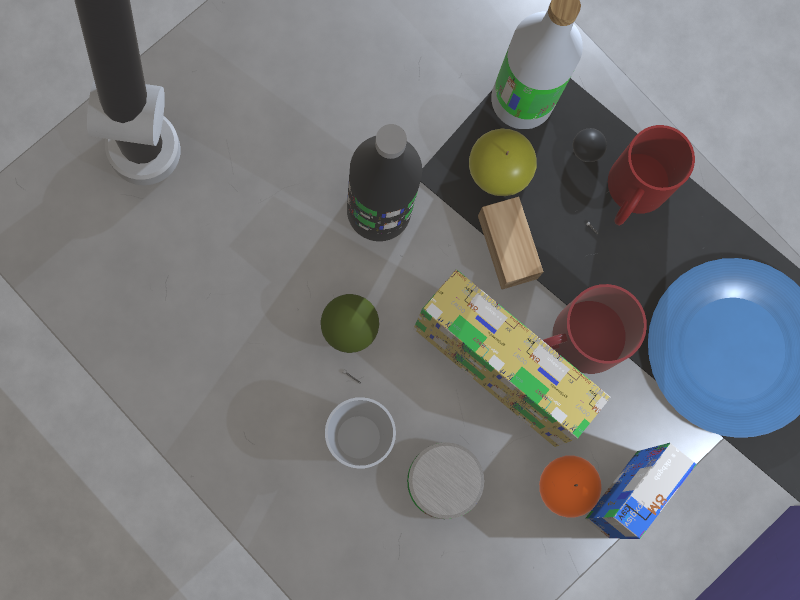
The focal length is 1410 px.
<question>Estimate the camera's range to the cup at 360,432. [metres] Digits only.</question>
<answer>1.61</answer>
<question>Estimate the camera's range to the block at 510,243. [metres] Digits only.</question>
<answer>1.60</answer>
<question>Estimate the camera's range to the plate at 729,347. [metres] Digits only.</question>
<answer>1.64</answer>
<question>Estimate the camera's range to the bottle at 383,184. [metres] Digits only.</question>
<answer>1.44</answer>
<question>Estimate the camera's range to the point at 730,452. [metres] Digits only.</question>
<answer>2.52</answer>
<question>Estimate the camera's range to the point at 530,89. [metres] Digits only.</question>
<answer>1.53</answer>
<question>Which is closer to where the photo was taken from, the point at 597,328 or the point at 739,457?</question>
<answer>point at 597,328</answer>
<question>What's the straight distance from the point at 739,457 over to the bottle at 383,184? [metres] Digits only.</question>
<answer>1.31</answer>
